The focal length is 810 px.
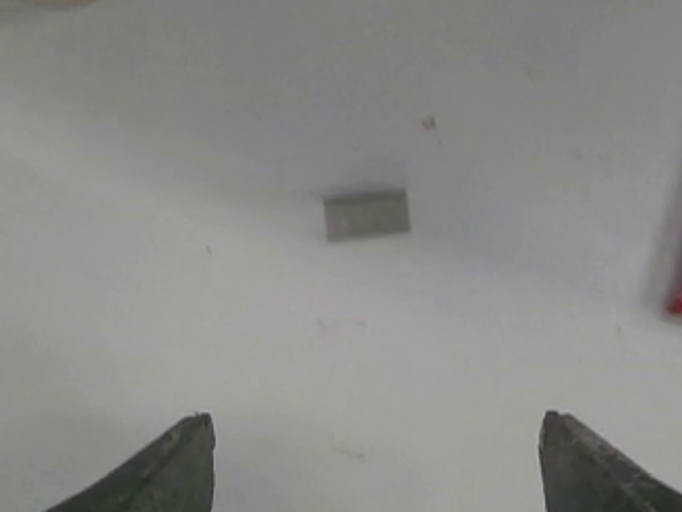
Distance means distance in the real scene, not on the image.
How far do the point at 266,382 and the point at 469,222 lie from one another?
0.265 feet

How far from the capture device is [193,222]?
257mm

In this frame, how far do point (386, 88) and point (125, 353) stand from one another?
0.12 metres

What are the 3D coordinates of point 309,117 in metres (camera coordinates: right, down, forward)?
(-0.009, -0.043, 0.251)

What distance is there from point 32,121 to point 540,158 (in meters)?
0.16

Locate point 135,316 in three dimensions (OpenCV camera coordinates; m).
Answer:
(-0.064, 0.019, 0.260)

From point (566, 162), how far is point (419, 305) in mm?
63

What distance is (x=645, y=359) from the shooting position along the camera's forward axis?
9.61 inches

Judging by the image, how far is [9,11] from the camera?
0.847ft

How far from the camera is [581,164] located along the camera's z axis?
243mm

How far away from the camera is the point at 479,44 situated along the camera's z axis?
245mm

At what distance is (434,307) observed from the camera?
251mm

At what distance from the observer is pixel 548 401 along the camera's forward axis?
0.816 ft

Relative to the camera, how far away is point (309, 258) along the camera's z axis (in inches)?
9.99

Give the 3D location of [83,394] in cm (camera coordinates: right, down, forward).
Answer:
(-8.1, 4.4, 26.4)

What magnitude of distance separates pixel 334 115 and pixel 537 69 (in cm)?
6.4

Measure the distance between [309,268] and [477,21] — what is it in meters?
0.09

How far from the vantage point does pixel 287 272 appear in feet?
0.84
